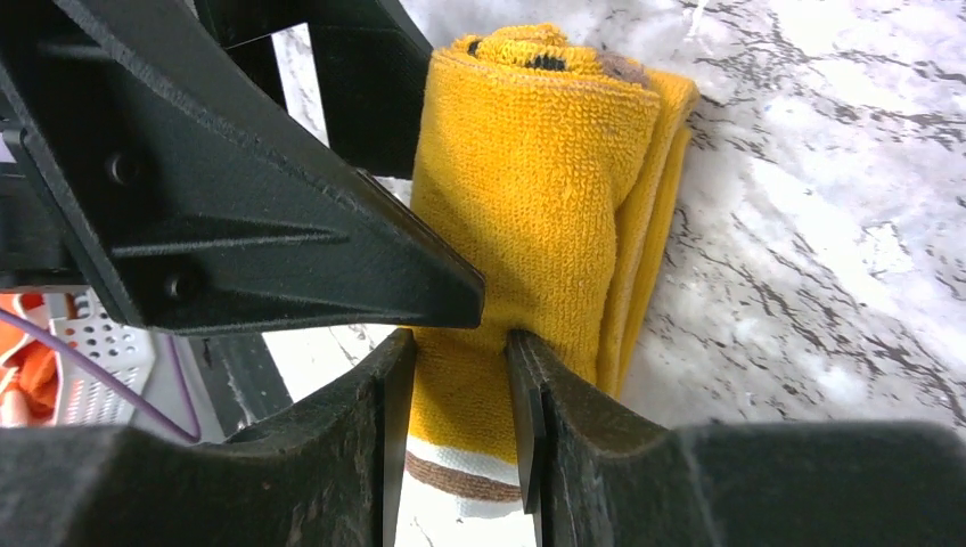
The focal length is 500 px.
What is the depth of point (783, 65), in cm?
11.8
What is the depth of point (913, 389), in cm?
10.7
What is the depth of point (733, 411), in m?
0.133
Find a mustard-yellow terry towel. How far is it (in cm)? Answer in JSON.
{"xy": [555, 137], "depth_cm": 10.7}
